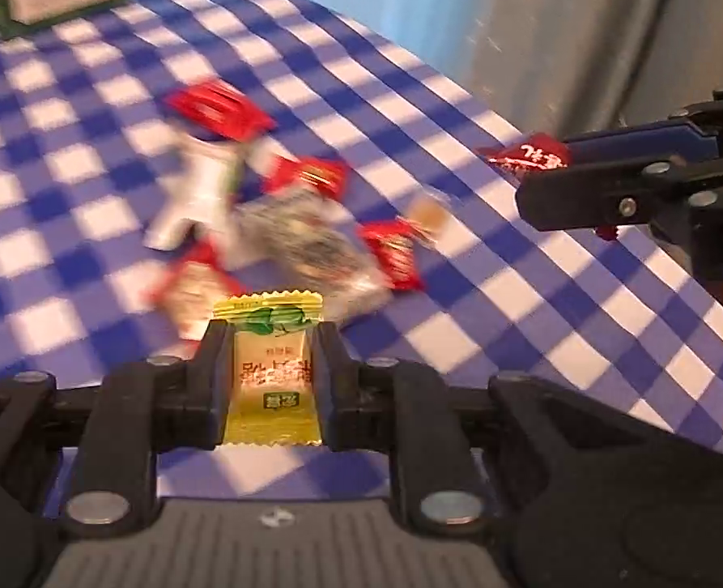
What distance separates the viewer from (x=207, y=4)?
47.8 centimetres

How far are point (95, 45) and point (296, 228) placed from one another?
0.854 feet

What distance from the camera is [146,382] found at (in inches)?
3.64

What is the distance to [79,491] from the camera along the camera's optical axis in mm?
63

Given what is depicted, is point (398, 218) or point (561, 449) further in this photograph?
point (398, 218)

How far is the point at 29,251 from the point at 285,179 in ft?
0.510

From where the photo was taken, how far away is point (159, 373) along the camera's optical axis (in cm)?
9.9

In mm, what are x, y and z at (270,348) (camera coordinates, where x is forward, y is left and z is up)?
(139, 21, -13)

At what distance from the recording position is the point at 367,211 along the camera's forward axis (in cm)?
36.3

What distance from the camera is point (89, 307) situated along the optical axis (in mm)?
287

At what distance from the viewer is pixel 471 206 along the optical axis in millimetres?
381

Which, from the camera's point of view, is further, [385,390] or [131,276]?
[131,276]

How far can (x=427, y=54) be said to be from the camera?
1126mm

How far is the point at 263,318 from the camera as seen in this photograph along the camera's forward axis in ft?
0.475

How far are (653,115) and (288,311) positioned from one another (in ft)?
4.093

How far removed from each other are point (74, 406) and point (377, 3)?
967mm

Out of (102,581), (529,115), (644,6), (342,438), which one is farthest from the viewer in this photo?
(529,115)

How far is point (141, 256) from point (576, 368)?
245 millimetres

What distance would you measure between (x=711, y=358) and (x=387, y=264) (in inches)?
8.50

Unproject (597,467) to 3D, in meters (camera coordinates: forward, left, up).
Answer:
(0.072, -0.031, -0.023)

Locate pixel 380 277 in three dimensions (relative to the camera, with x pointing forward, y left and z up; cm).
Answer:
(31.1, -1.0, 0.8)

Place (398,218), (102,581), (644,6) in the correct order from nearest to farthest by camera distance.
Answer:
1. (102,581)
2. (398,218)
3. (644,6)

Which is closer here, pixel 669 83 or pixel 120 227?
pixel 120 227
